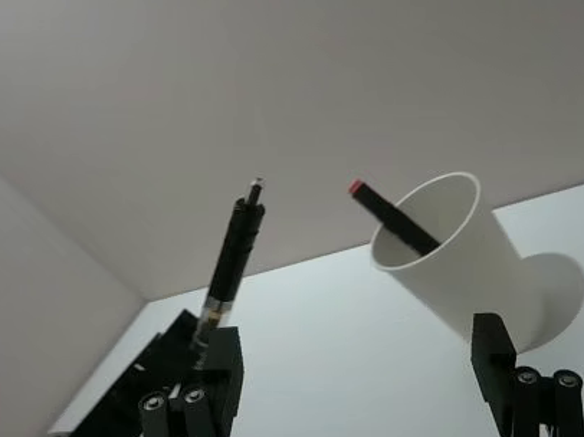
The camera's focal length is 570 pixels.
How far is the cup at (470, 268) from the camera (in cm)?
36.9
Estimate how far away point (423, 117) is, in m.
0.50
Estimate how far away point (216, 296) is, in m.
0.23
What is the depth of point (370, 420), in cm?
45.0
